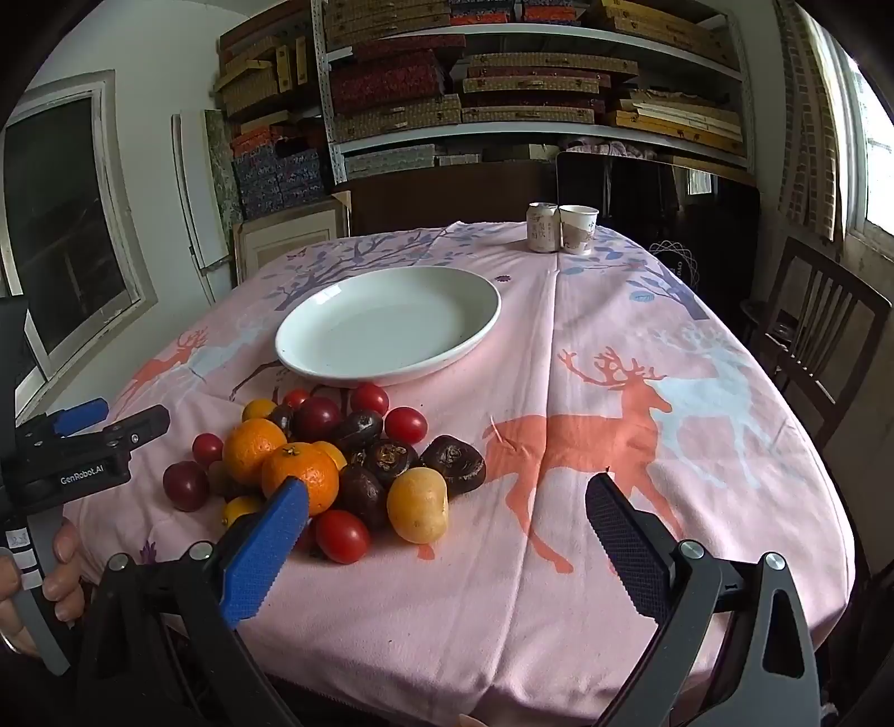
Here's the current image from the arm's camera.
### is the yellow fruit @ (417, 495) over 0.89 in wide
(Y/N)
Y

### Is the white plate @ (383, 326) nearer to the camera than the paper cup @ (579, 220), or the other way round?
white plate

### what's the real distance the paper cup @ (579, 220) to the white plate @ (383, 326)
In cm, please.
40

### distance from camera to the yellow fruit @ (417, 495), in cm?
17

